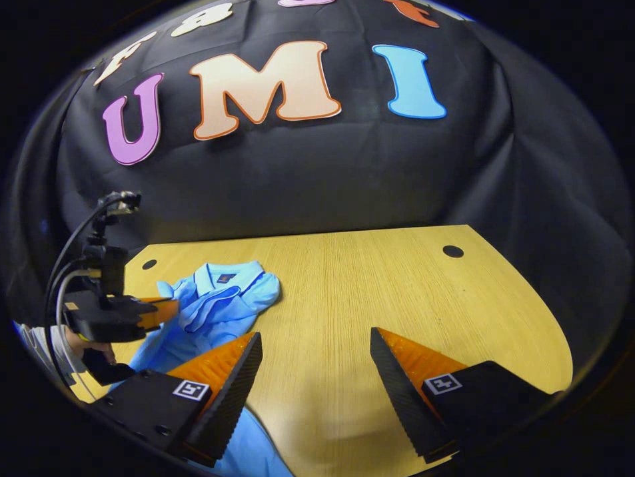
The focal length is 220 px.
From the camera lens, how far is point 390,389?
8.4cm

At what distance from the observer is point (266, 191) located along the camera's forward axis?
507 mm

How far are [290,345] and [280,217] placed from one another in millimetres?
374

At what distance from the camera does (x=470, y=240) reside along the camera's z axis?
0.445 metres

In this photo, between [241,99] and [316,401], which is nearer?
[316,401]

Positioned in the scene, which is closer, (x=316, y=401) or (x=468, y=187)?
(x=316, y=401)

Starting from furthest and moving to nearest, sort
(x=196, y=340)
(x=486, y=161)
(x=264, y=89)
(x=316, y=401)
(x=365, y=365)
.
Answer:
1. (x=486, y=161)
2. (x=264, y=89)
3. (x=196, y=340)
4. (x=365, y=365)
5. (x=316, y=401)

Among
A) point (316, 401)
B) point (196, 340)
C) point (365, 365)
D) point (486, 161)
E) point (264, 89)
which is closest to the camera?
point (316, 401)

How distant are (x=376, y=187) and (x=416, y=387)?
503 mm

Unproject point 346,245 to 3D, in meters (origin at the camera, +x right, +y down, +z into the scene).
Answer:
(0.067, 0.019, 0.485)

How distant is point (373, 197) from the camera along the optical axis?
1.701 ft

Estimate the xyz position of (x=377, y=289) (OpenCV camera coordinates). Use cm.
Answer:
(10.2, 9.8, 34.2)

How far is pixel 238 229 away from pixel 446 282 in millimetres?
524

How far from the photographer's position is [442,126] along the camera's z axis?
16.30 inches

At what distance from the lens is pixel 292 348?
0.819 feet

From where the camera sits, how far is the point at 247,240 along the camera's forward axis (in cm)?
56.3

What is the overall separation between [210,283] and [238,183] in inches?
11.07

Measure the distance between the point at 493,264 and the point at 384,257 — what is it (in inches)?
10.22

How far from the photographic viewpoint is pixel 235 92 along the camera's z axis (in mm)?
360

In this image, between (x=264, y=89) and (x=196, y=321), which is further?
(x=264, y=89)

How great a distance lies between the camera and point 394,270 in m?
0.386

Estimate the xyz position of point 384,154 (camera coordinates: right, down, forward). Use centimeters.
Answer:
(16.1, -22.9, 45.9)

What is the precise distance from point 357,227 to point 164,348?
1.752 ft
